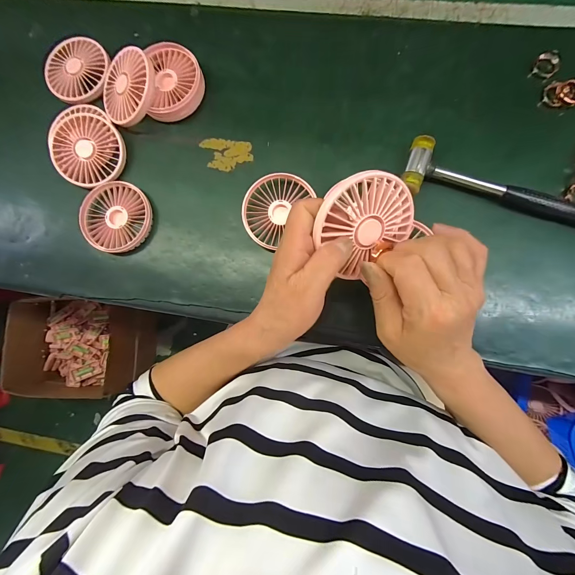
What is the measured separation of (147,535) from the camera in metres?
0.144

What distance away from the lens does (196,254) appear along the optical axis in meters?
0.344

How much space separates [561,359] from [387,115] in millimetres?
335

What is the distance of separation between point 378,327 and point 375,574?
0.476 ft

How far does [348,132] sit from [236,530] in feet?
1.266

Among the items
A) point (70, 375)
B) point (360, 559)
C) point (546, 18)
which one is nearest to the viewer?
point (360, 559)

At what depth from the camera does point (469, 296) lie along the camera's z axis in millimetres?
195

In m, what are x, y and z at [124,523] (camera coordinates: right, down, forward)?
(-0.088, 0.127, 0.150)

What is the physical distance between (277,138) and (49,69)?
326 mm

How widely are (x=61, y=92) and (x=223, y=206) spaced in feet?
0.895

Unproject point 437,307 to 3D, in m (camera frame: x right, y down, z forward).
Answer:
(0.101, 0.013, 0.187)

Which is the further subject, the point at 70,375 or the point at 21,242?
the point at 70,375

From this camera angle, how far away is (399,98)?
1.107 ft

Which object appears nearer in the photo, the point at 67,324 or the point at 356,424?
the point at 356,424

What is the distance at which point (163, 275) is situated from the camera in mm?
345

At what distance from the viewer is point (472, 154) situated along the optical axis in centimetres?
33.1

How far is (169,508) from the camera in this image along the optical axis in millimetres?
154

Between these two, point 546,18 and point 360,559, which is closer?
point 360,559

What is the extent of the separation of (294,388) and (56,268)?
34.0cm

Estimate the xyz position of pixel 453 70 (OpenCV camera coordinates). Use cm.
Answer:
(19.8, -25.9, 33.2)

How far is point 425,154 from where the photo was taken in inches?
12.08

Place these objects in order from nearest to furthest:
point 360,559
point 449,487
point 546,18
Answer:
point 360,559, point 449,487, point 546,18

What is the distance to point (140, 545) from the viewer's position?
0.462ft
